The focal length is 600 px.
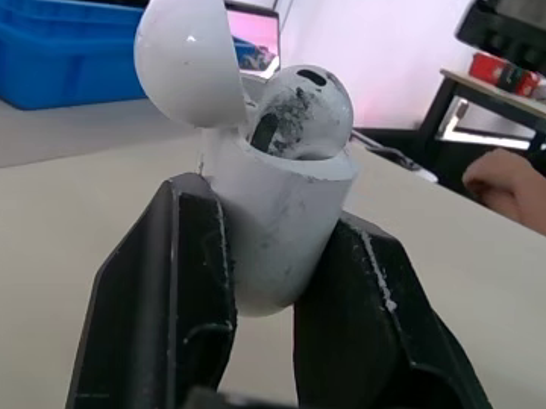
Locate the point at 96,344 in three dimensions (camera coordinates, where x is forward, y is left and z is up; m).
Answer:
(0.062, 0.019, -0.015)

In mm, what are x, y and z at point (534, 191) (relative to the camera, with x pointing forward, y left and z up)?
(905, -375, 19)

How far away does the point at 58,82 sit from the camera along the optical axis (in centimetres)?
42.2

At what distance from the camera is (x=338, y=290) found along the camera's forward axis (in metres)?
0.07

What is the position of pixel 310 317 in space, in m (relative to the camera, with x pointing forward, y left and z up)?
(0.080, -0.005, -0.015)

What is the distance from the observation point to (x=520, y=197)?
2.975ft

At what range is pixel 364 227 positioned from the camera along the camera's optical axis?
0.258 feet

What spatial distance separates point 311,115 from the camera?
0.260 ft

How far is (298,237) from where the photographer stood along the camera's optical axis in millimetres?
78

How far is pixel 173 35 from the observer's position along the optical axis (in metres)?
0.08

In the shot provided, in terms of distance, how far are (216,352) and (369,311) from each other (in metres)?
0.02

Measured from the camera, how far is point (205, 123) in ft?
0.27

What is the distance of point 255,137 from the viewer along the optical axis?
0.08 m

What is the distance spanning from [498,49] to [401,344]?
7.0cm

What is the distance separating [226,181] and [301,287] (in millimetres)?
18
